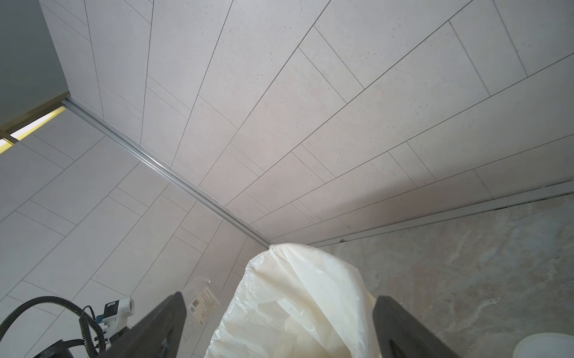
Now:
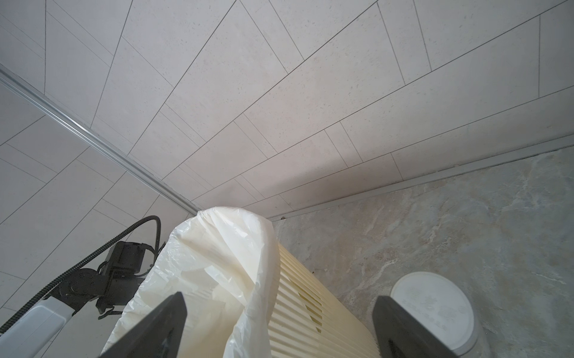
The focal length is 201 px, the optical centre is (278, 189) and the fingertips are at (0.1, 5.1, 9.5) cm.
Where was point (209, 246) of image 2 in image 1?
[280, 278]
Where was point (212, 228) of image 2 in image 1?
[284, 262]
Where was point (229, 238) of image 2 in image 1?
[302, 273]
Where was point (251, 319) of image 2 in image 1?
out of view
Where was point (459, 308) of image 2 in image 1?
out of view
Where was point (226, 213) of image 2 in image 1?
[301, 251]
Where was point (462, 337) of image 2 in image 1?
out of view
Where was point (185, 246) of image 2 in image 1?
[259, 278]
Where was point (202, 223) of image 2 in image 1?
[274, 257]
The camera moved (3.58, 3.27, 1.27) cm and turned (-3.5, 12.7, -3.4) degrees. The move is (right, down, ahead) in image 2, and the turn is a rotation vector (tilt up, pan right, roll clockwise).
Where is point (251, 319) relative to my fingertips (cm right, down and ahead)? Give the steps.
Match in image 1: out of view, so can't triangulate
Depth by eye ≈ 13.3 cm
Right of the camera ≈ -1.8 cm
Down from the camera ≈ 8.0 cm
Offset = (right, down, depth) - fingertips = (-1.8, 8.0, 13.3) - (0.1, 5.1, 9.5) = (-1.9, 2.9, 3.8) cm
Between the fingers? no
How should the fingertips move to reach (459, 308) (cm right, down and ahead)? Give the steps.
Match in image 1: out of view, so can't triangulate
Depth by eye ≈ 17.2 cm
Right of the camera ≈ 15.6 cm
Down from the camera ≈ 9.5 cm
Offset = (right, down, depth) - fingertips = (15.6, 9.5, 17.2) - (0.1, 5.1, 9.5) = (15.5, 4.4, 7.7) cm
Between the fingers? no
